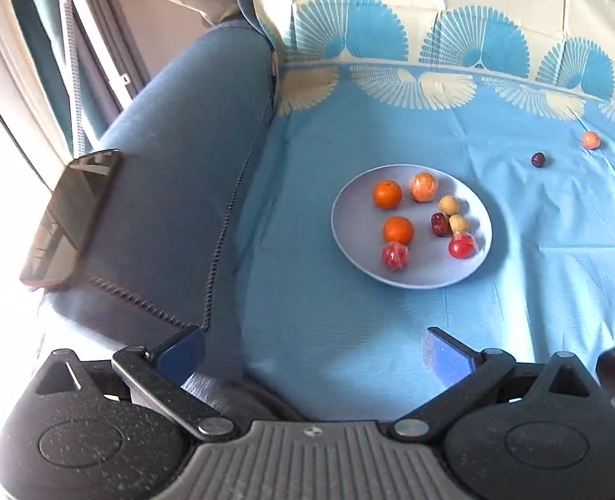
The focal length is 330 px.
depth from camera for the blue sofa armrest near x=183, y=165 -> 32.4 centimetres
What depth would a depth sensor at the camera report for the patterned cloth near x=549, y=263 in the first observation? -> 32.3 centimetres
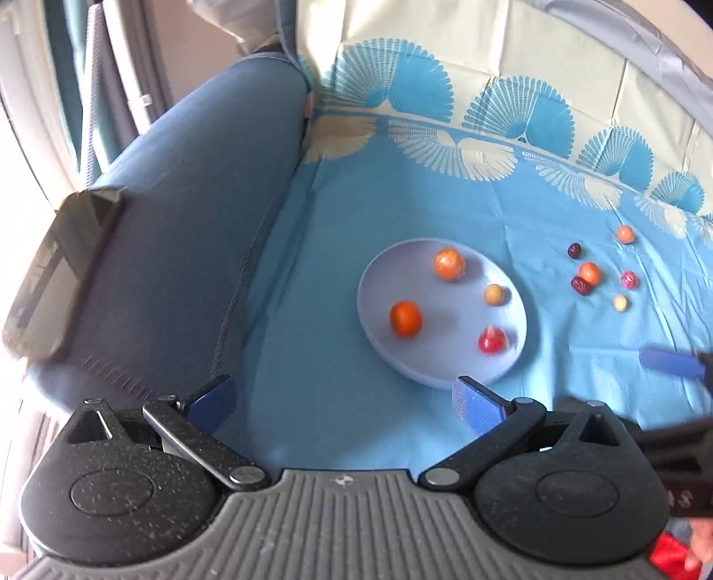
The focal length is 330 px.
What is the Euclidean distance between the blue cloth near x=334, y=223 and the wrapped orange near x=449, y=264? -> 15.7 centimetres
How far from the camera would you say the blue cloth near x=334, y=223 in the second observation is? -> 42.5 centimetres
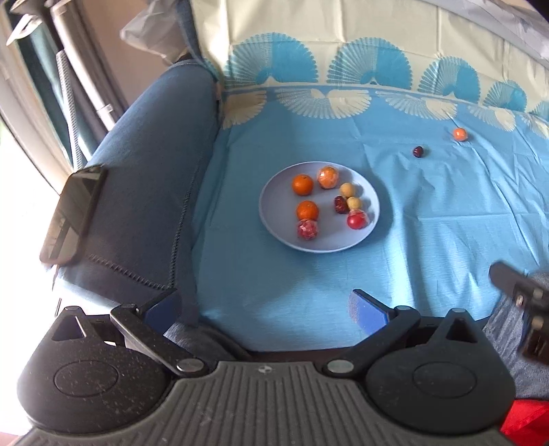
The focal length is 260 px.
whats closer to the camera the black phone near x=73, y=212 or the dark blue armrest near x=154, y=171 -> the black phone
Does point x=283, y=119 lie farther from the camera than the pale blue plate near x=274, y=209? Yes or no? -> yes
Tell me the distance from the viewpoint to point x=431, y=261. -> 32.4 centimetres
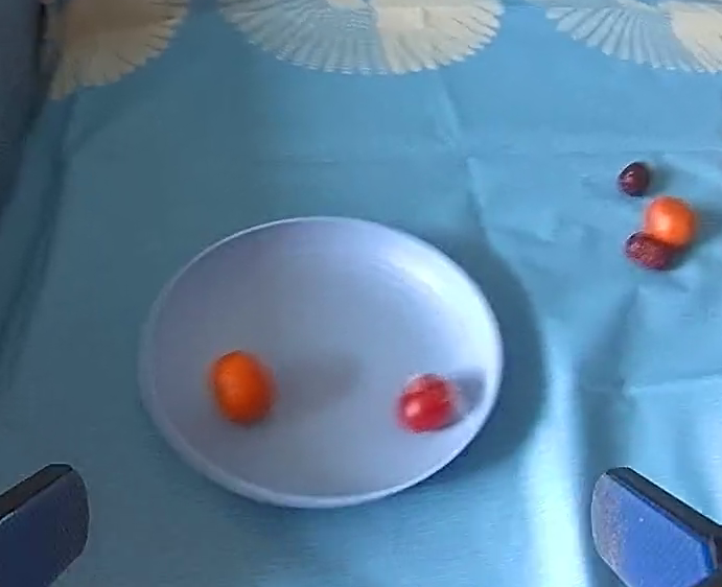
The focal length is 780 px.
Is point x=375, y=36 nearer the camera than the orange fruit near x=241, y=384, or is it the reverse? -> the orange fruit near x=241, y=384
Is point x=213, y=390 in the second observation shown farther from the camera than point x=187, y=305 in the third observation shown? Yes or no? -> no
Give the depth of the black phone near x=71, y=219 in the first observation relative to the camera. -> 23.8 centimetres
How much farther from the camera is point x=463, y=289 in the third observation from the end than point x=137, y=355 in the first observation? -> 28.1 centimetres
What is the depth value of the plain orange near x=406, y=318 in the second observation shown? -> 31.9 centimetres
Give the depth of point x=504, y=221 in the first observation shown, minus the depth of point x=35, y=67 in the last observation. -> -21.9 centimetres
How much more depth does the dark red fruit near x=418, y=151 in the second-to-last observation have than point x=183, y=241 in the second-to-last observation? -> 7.5 centimetres
